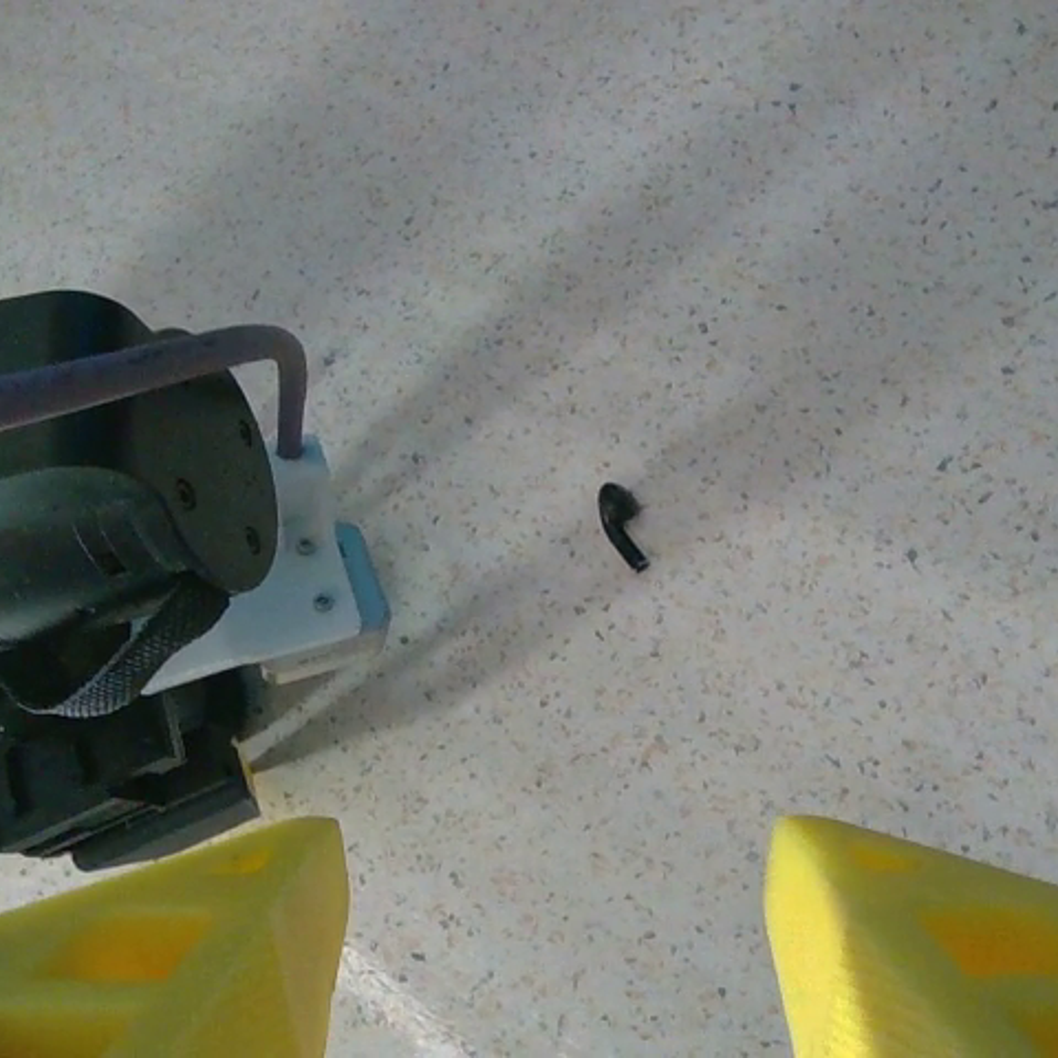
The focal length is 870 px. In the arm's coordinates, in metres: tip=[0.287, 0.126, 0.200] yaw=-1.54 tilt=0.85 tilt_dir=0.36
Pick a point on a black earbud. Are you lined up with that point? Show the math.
Black earbud: pixel (618, 505)
Spot straight below the gripper: (775, 842)
Gap right in the image: about -0.042 m
Gap up in the image: about 0.112 m
Image right, in the arm's axes = (cos(yaw), sin(yaw)) = (cos(-1.54), sin(-1.54)) = (0.031, -1.000)
Image up, in the arm's axes = (-sin(yaw), cos(yaw)) = (1.000, 0.031)
Move = gap right * image right + gap up * image up = -0.042 * (0.031, -1.000) + 0.112 * (1.000, 0.031) = (0.111, 0.045) m
Target = tip + move = (0.287, 0.126) + (0.111, 0.045) = (0.398, 0.171) m
Length of the move = sqrt(0.111^2 + 0.045^2) = 0.120 m
Lined up (within 0.02 m)? 0.120 >= 0.02, so no
